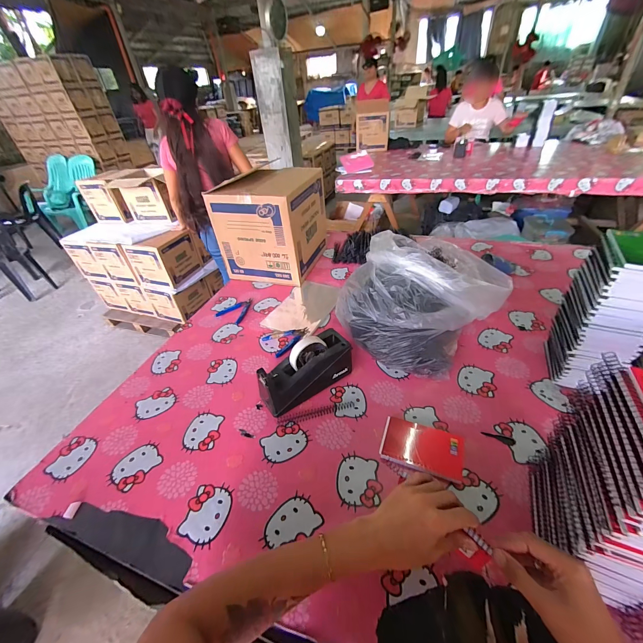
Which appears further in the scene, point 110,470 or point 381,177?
point 381,177

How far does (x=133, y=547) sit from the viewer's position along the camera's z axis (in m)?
0.446

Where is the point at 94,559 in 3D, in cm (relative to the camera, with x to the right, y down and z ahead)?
(-34.4, 36.0, 44.0)

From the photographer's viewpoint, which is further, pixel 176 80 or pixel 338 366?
pixel 176 80

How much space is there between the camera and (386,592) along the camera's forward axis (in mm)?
384

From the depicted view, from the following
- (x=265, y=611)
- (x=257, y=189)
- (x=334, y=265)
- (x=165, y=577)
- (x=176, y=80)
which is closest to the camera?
(x=265, y=611)

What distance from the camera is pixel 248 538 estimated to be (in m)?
0.444

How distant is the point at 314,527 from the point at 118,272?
238.4 centimetres

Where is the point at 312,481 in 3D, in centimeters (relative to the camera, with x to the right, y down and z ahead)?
(-1.5, 27.4, 49.7)

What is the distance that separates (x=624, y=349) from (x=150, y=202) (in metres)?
2.573

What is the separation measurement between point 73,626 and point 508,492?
5.126ft

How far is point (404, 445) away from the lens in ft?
1.734

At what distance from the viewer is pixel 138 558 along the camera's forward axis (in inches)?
17.16

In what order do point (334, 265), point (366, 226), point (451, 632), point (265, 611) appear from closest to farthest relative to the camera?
point (265, 611) → point (451, 632) → point (334, 265) → point (366, 226)

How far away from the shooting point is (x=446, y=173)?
2037 millimetres

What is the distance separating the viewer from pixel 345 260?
42.63 inches

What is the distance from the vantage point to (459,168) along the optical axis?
212.7 centimetres

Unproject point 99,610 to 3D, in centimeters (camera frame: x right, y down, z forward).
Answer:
(-82.4, 107.2, 107.7)

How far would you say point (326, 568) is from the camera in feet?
1.088

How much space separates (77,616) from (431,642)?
1473mm

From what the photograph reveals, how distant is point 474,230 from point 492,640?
2281mm

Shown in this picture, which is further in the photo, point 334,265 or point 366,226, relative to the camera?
point 366,226

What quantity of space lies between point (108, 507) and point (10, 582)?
1342 mm
